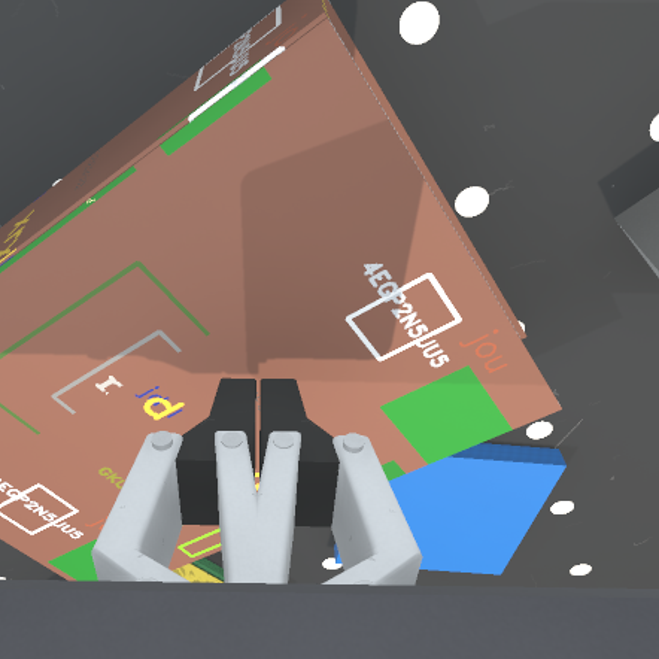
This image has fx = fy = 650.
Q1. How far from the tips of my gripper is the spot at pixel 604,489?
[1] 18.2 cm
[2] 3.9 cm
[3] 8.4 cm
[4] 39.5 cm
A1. 1

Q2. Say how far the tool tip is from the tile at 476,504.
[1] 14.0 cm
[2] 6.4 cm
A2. 1

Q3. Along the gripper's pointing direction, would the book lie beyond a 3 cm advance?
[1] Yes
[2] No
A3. 2

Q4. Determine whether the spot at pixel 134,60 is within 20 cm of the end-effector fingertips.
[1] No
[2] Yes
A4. 2

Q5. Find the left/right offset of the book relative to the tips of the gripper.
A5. 1.8 cm left

